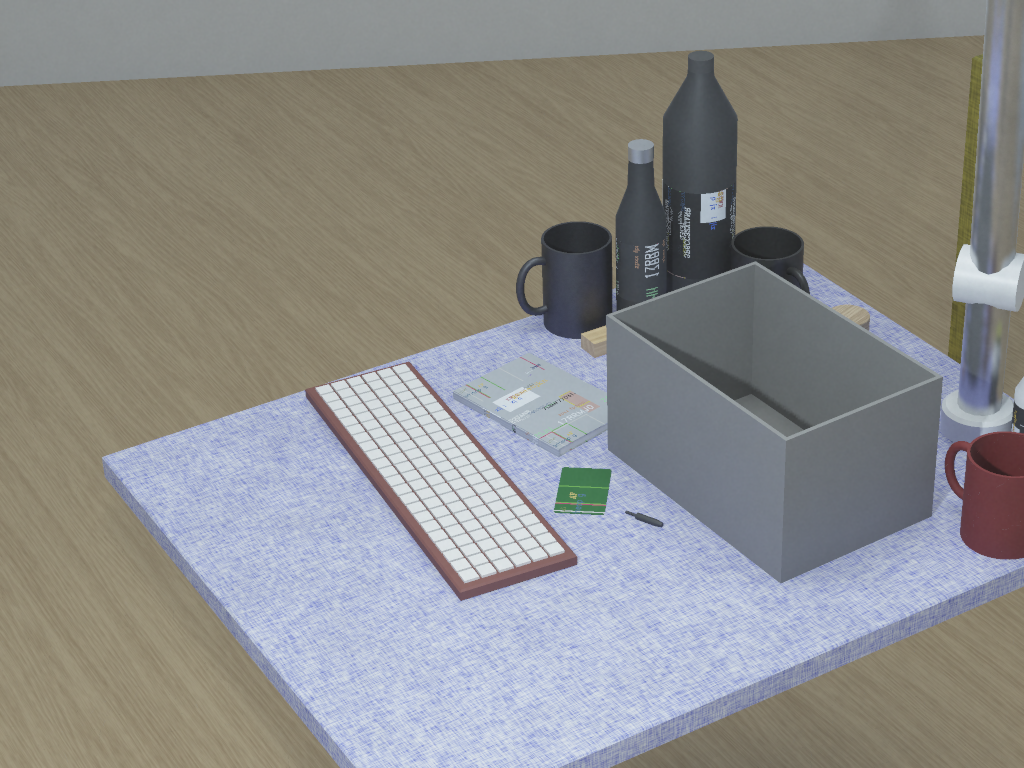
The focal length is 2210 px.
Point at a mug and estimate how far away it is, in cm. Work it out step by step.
Pixel: (991, 493)
Edge pixels: (984, 434), (984, 555)
Size in pixels = 555 - 434 = 121 px
Physical size: about 12.3 cm
Depth = focal length * physical size / size in pixels = 2210 * 12.3 / 121 = 224.7 cm
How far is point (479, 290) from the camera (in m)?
4.529
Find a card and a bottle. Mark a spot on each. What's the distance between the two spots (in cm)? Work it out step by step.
Card: pixel (583, 491), depth: about 235.0 cm
Bottle: pixel (640, 232), depth: about 256.5 cm
Offset across the image: about 30.0 cm
Depth offset = 256.5 - 235.0 = 21.5 cm
Total distance = sqrt(offset across the image^2 + depth offset^2) = sqrt(30.0^2 + 21.5^2) = 36.9 cm
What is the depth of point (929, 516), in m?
2.289
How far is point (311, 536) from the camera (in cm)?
229.8
